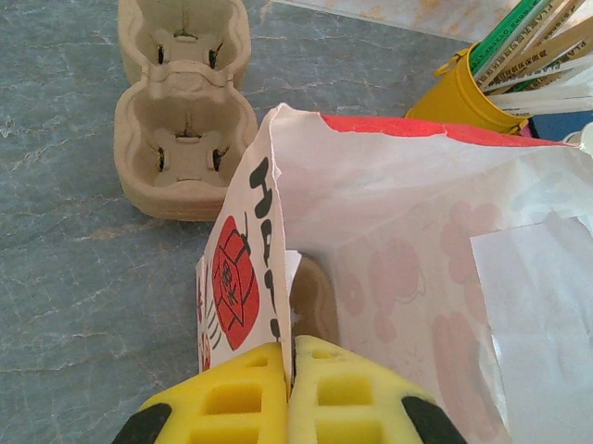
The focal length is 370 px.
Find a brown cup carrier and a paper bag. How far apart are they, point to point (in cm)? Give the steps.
Brown cup carrier: at (186, 127), depth ≈ 31.5 cm
Paper bag: at (385, 199), depth ≈ 18.3 cm
Offset across the image ≈ 15.6 cm
Depth offset = 31.5 - 18.3 = 13.2 cm
Distance = √(offset across the image² + depth offset²) = √(15.6² + 13.2²) = 20.4 cm
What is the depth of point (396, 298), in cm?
22.3
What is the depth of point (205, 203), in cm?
27.0
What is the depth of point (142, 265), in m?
0.318
